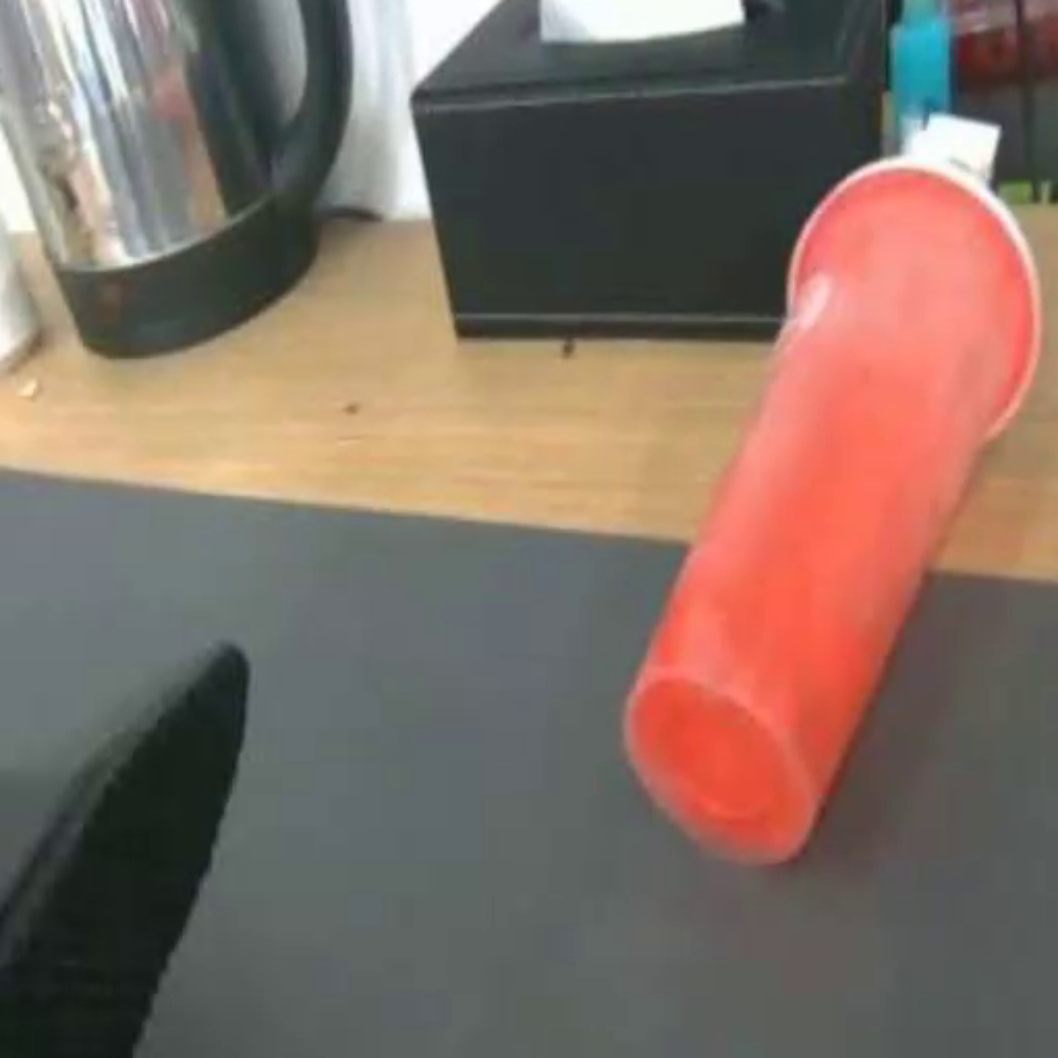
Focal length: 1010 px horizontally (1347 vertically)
- true width of the red cup: 0.07 meters
- true distance the black tissue box @ [619, 187] to the red cup @ [909, 343]: 0.19 meters
- depth reading for the black tissue box: 0.45 meters
